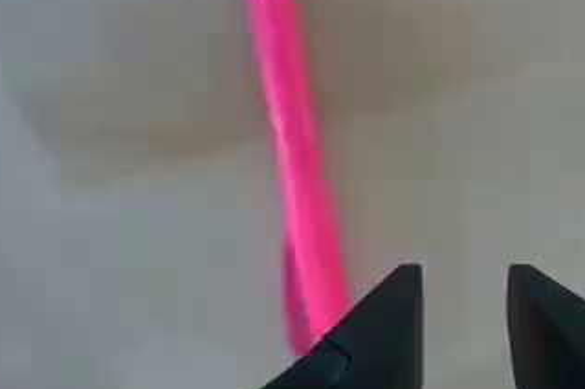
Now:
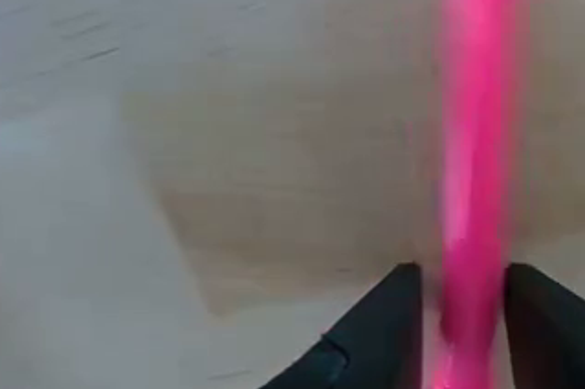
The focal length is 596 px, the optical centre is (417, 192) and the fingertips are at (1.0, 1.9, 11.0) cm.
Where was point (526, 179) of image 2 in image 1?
[323, 66]
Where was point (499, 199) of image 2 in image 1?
[304, 81]
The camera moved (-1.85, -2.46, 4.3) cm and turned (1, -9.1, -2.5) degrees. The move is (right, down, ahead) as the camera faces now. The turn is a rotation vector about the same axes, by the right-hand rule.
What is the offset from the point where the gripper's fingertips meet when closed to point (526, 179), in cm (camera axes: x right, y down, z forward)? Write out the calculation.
Same point in image 1: (323, 66)
Lens distortion: small
With the camera's turn undone = (323, 66) rotated by (-1, 9.1, 2.5) degrees = (424, 76)
Shift in y = 76 - 179 = -103 px
Pixels from centre = 76 - 192 = -116 px
Depth = (focal length * move down - pixels from centre * move ahead) / shift = (596 * (-2.46) - (-116) * 4.3) / (-103) = (-1466.16 - (-498.8)) / (-103) = -967.36 / (-103) = 9.4 cm
Right of the camera = (x - centre x) * depth / focal length = (526 - 417) * 9.4 / 596 = 1.7 cm
Down from the camera = (y - centre y) * depth / focal length = (179 - 192) * 9.4 / 596 = -0.2 cm
Offset = (right, down, depth) - fingertips = (1.7, -0.2, 9.4) - (1.0, 1.9, 11.0) = (0.7, -2.1, -1.6) cm
If I closed now, would that point be between the fingertips? no
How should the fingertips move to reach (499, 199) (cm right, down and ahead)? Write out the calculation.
Same point in image 1: (304, 81)
Lens distortion: small
With the camera's turn undone = (304, 81) rotated by (-1, 9.1, 2.5) degrees = (405, 91)
Shift in y = 91 - 199 = -108 px
Pixels from centre = 91 - 192 = -101 px
Depth = (focal length * move down - pixels from centre * move ahead) / shift = (596 * (-2.46) - (-101) * 4.3) / (-108) = (-1466.16 - (-434.3)) / (-108) = -1031.86 / (-108) = 9.6 cm
Right of the camera = (x - centre x) * depth / focal length = (499 - 417) * 9.6 / 596 = 1.3 cm
Down from the camera = (y - centre y) * depth / focal length = (199 - 192) * 9.6 / 596 = 0.1 cm
Offset = (right, down, depth) - fingertips = (1.3, 0.1, 9.6) - (1.0, 1.9, 11.0) = (0.3, -1.8, -1.4) cm
If I closed now, would that point be between the fingertips? no
